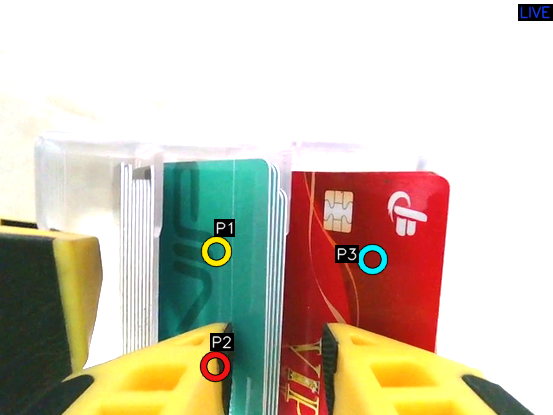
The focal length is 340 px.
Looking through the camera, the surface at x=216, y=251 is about 10 centimetres away.
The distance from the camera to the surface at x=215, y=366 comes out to 7 centimetres.
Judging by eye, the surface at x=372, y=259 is 9 centimetres from the camera.
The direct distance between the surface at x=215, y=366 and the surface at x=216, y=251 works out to 3 centimetres.
